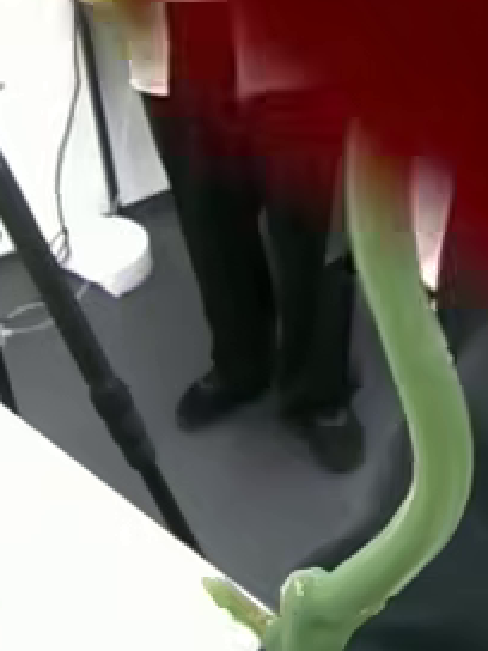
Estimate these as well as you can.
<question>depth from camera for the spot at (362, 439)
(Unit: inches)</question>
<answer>From the viewpoint of this photo, the spot at (362, 439) is 74.4in away.</answer>
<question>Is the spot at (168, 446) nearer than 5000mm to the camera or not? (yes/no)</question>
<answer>Yes.</answer>
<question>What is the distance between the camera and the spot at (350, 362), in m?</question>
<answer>Along the camera's viewing axis, the spot at (350, 362) is 1.939m out.</answer>
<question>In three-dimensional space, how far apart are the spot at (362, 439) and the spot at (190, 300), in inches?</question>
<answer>The spot at (362, 439) and the spot at (190, 300) are 29.2in apart.</answer>
